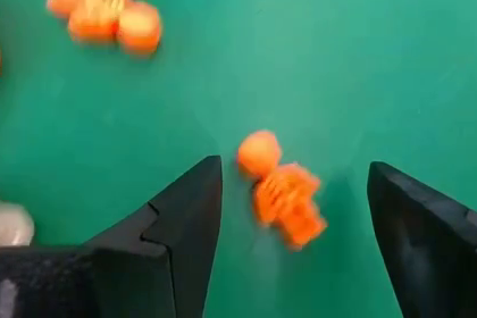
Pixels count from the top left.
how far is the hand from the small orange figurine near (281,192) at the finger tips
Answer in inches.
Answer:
approx. 0.3 in
